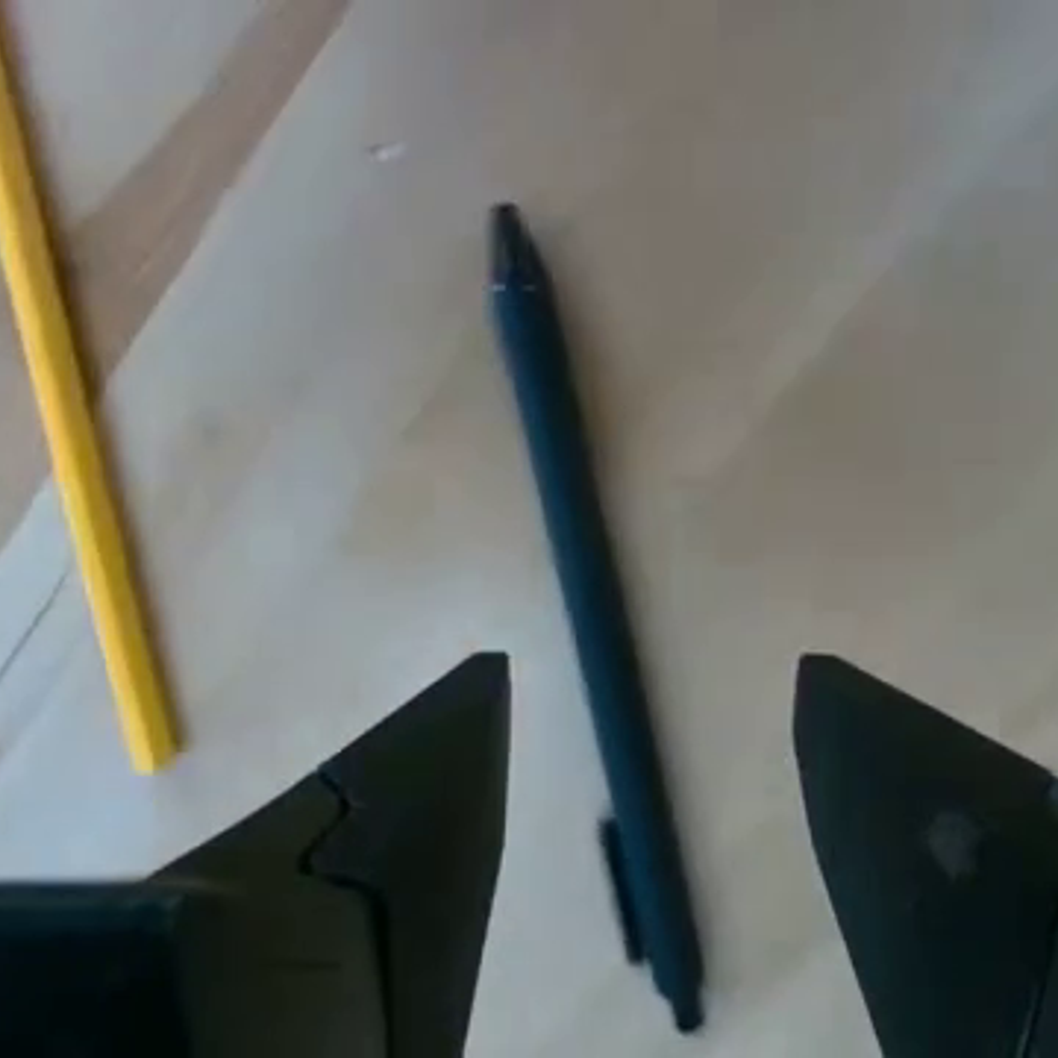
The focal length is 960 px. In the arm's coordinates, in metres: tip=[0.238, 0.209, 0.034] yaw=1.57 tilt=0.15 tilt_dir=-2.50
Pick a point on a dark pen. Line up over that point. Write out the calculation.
Dark pen: pixel (583, 589)
Spot straight below the gripper: (672, 592)
Offset right in the image ≈ -0.015 m
Offset up in the image ≈ 0.001 m
Image right, in the arm's axes = (cos(yaw), sin(yaw)) = (cos(1.57), sin(1.57)) = (0.001, 1.000)
Image up, in the arm's axes = (-sin(yaw), cos(yaw)) = (-1.000, 0.001)
Move = offset right × image right + offset up × image up = -0.015 × (0.001, 1.000) + 0.001 × (-1.000, 0.001) = (-0.001, -0.015) m
Goal = tip + move = (0.238, 0.209) + (-0.001, -0.015) = (0.237, 0.194) m
Distance to move = √((-0.001)² + (-0.015)²) = 0.015 m
Lined up before moving (within 0.02 m)? 0.015 < 0.02, so yes
